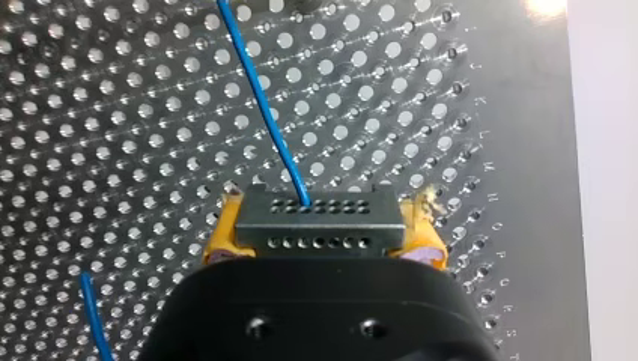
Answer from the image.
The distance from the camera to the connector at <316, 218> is 11.7 centimeters.
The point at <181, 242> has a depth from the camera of 32.0 centimeters.
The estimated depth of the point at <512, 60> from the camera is 25.1 centimeters.
